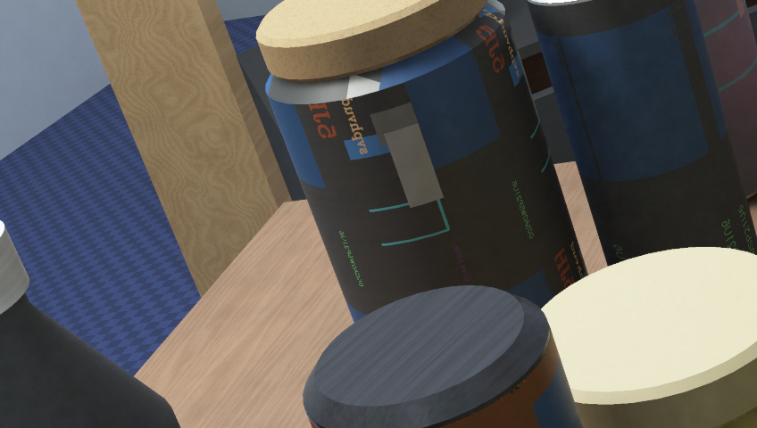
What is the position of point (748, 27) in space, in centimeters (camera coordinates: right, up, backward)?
(14.4, 7.3, -62.2)

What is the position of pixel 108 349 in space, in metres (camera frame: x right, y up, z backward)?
(-0.477, -0.239, -2.826)

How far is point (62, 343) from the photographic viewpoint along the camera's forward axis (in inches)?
13.29

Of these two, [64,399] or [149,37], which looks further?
[149,37]

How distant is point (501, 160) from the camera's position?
50.6 cm

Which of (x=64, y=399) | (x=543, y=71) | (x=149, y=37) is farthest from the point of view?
(x=149, y=37)

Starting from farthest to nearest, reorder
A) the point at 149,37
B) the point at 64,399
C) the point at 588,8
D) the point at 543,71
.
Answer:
the point at 149,37 → the point at 543,71 → the point at 588,8 → the point at 64,399

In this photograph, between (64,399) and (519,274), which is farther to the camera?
(519,274)

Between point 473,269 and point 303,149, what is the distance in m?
0.066

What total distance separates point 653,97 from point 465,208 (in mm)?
73

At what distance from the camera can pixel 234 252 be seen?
270.4cm

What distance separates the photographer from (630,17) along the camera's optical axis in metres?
0.509

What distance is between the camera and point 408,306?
0.343 m

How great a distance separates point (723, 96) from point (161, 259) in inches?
101.58

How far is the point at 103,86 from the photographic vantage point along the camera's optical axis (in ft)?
14.470

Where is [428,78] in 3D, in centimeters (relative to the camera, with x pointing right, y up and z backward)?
(1.5, 4.1, -48.7)

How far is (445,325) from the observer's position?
0.330m

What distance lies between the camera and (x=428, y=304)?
0.341 metres

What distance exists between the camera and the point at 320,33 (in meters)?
0.489

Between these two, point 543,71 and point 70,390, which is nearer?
point 70,390

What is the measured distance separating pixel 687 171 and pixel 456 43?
0.095 m

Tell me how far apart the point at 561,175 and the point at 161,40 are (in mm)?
1892

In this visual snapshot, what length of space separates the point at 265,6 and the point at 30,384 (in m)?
4.260
